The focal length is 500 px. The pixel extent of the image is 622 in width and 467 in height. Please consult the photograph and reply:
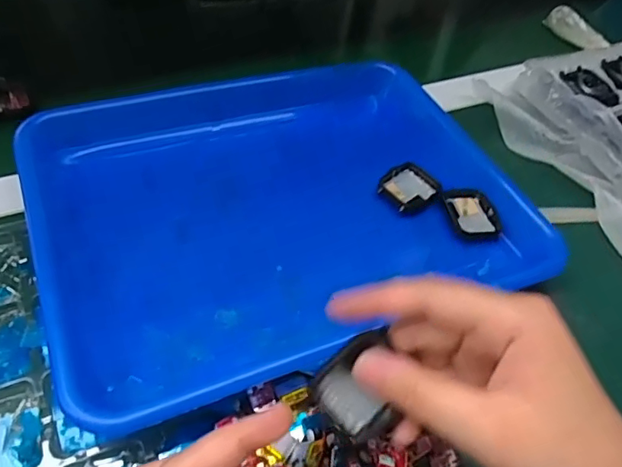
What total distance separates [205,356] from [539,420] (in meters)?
0.17

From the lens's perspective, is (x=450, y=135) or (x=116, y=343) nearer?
(x=116, y=343)

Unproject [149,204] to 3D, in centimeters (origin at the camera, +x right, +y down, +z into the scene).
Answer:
(-11.1, -2.0, 34.0)

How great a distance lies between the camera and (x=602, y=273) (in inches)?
14.52

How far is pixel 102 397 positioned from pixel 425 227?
23.7 cm

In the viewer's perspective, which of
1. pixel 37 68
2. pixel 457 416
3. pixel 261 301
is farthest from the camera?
pixel 37 68

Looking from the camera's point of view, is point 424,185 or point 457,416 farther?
point 424,185

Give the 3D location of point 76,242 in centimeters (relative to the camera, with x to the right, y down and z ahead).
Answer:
(-14.4, 0.5, 30.0)

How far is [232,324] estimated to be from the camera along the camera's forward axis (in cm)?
30.0

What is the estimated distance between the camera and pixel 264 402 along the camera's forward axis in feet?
0.93

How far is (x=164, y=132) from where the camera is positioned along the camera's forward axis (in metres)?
0.41

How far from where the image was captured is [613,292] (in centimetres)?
36.2

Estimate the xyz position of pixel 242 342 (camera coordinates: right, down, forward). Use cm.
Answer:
(-4.0, 6.4, 29.4)

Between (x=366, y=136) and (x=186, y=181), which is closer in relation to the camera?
(x=186, y=181)

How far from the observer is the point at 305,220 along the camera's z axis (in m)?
0.35

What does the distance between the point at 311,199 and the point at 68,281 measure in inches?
6.74

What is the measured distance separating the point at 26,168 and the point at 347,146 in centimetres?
23.5

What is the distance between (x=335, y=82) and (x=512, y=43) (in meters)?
0.62

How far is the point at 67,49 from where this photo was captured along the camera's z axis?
1.10 m

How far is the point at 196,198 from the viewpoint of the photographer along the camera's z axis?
0.35 metres

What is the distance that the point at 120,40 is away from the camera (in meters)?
1.16

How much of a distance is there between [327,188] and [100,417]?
0.711 ft

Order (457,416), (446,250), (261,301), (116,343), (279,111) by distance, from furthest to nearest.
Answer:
(279,111), (446,250), (261,301), (116,343), (457,416)
